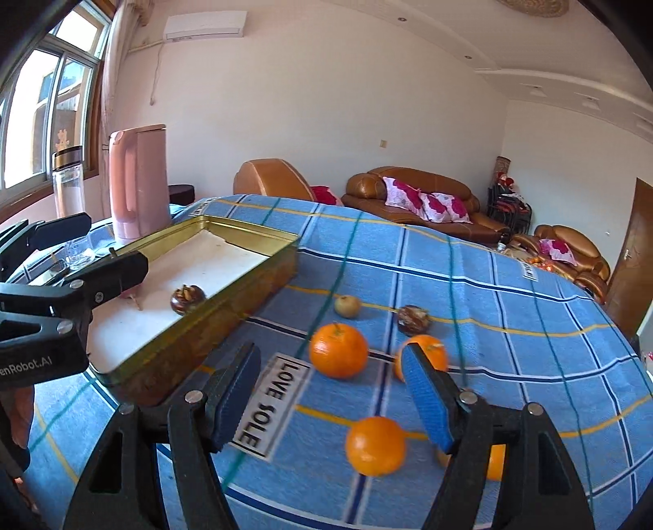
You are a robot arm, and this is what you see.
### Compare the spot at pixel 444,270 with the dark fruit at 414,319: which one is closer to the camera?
dark fruit at 414,319

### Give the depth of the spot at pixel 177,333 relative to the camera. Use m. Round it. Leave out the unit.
0.16

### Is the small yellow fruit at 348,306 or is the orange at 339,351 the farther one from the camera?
small yellow fruit

